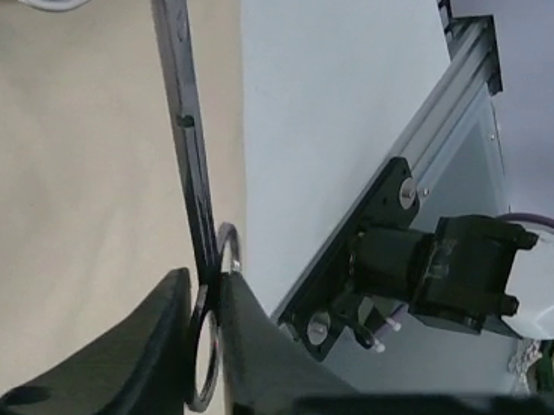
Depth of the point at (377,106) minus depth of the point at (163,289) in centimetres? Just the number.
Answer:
39.5
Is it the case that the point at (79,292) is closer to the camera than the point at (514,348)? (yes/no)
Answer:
yes
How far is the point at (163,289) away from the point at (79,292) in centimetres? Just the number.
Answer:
20.7
